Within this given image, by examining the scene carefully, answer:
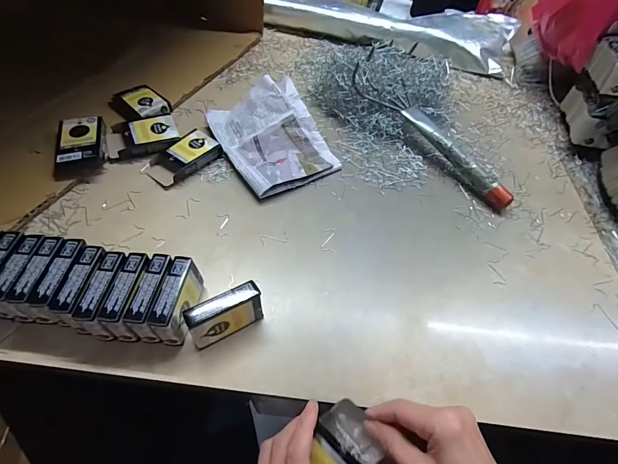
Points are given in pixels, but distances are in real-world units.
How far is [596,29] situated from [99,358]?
812 millimetres

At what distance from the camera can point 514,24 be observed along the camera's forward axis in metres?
0.727

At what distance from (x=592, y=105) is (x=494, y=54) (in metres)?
0.246

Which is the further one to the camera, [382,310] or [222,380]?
[382,310]

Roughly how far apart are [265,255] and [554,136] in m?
0.553

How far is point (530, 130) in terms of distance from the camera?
0.618 m

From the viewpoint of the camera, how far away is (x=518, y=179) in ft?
1.778

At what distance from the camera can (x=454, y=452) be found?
24.4 cm

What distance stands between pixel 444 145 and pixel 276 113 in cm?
25.7

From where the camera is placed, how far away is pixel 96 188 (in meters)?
0.472

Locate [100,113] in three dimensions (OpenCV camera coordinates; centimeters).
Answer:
(-32.8, -18.7, 54.5)

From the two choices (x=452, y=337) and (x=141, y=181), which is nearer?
(x=452, y=337)

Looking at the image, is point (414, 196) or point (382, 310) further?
point (414, 196)

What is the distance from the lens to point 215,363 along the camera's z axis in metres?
0.345

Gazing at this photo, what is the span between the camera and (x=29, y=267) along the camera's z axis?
333 millimetres

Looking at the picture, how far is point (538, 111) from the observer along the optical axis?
2.136ft

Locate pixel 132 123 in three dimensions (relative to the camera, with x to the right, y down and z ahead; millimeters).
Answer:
(-259, -159, 506)

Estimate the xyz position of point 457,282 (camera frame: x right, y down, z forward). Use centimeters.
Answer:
(18.1, 6.1, 42.0)

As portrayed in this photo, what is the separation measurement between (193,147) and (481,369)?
45.6cm

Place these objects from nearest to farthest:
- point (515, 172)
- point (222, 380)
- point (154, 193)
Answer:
point (222, 380) < point (154, 193) < point (515, 172)

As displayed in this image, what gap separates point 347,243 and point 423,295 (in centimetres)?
10.9

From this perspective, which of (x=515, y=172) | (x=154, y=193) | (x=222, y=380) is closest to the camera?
(x=222, y=380)

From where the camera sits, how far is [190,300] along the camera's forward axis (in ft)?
1.160
